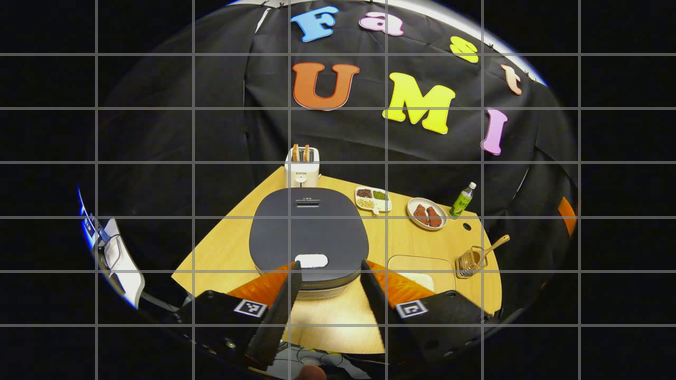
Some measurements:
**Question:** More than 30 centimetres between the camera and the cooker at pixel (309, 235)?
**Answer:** no

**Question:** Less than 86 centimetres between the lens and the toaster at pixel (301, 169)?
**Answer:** yes

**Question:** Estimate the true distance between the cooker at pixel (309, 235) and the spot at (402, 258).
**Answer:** 32.0 centimetres

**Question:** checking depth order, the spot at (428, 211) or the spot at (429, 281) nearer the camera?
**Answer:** the spot at (429, 281)

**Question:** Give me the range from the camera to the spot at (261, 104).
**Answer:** 68.1 centimetres

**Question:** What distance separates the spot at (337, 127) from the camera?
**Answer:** 73.5 centimetres

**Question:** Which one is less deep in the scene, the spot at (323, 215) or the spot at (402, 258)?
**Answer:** the spot at (323, 215)

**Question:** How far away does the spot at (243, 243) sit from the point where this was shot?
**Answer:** 39.4 centimetres

